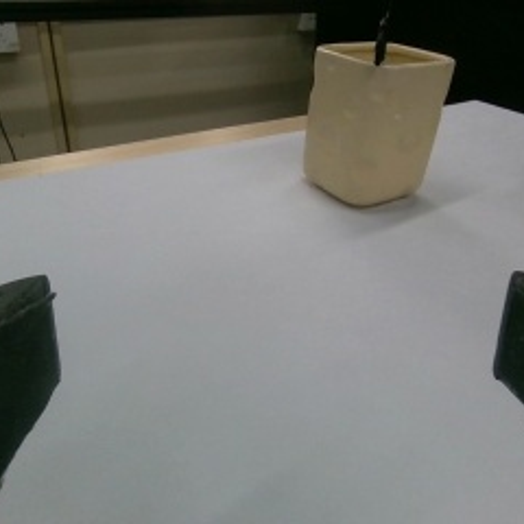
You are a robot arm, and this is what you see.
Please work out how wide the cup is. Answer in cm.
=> 9.7 cm
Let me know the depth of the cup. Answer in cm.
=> 32.4 cm
